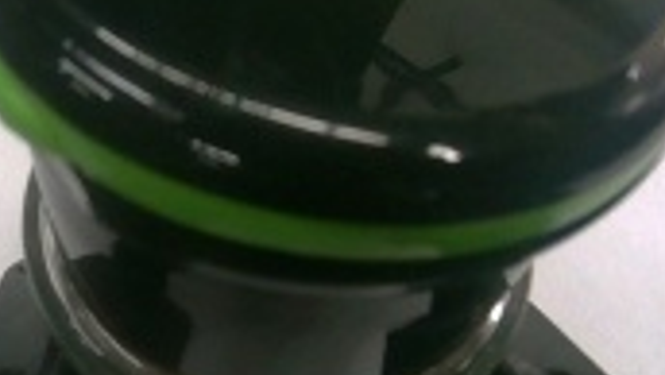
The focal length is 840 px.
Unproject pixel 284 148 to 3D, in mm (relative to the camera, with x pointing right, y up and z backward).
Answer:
(-2, 2, -35)

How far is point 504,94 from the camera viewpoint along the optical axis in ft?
0.121

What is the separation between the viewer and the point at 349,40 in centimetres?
3.7

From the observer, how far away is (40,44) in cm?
3.6

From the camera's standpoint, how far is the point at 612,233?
171 millimetres

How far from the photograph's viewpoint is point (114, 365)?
0.053m

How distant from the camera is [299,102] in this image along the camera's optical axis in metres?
0.035

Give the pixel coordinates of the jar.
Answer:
(260, 365)

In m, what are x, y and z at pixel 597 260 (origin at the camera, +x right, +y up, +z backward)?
(0.048, -0.014, -0.167)

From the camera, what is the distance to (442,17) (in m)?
0.039

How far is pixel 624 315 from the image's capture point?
0.531ft

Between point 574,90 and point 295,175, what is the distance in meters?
0.012
